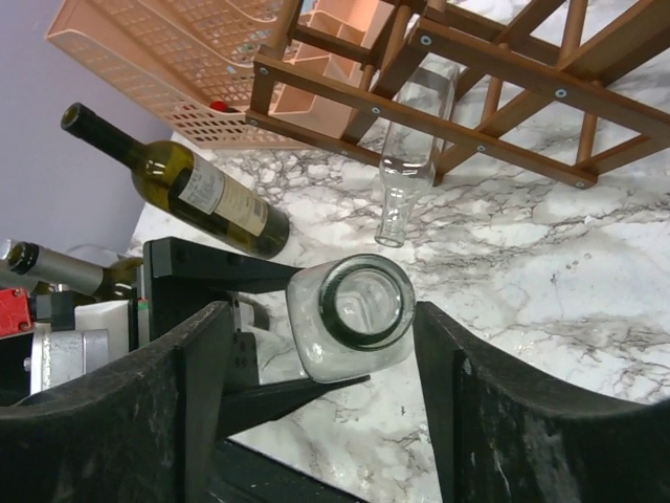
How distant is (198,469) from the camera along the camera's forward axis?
0.113 metres

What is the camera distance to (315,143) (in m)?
0.501

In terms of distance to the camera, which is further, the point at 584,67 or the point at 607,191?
the point at 607,191

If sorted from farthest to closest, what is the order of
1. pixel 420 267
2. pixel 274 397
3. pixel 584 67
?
1. pixel 420 267
2. pixel 584 67
3. pixel 274 397

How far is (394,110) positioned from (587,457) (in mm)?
380

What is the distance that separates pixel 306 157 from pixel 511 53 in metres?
0.387

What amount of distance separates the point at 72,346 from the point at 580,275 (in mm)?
405

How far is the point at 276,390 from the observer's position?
0.830 ft

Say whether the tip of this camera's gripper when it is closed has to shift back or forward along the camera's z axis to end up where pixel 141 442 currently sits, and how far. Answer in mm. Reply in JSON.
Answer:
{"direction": "back", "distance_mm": 68}

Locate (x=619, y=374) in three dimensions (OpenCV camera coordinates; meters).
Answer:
(0.237, 0.102, 0.371)

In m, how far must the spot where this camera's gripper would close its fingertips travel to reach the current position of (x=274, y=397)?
0.123

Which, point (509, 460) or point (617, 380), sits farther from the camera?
point (617, 380)

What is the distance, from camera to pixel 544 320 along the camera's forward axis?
0.416 metres

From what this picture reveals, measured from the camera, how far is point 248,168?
0.718 meters

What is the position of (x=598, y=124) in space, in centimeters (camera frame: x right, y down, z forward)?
(26.5, -12.8, 45.1)

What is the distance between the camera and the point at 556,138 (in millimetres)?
469

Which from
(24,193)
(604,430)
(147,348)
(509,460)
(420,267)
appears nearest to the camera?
(604,430)

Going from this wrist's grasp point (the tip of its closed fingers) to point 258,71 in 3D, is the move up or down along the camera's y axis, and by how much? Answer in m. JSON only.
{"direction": "up", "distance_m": 0.178}

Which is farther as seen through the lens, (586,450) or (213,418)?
(213,418)

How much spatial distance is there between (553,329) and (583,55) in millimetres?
234

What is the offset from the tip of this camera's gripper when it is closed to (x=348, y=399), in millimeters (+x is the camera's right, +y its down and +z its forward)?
(18, 141, 343)

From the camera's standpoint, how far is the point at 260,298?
0.607 metres

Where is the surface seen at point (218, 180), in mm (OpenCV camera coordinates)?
(-131, -80, 514)

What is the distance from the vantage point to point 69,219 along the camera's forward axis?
779mm

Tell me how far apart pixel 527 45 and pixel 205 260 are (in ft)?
1.244

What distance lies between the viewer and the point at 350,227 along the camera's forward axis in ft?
1.877

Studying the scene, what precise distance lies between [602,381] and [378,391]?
0.209 m
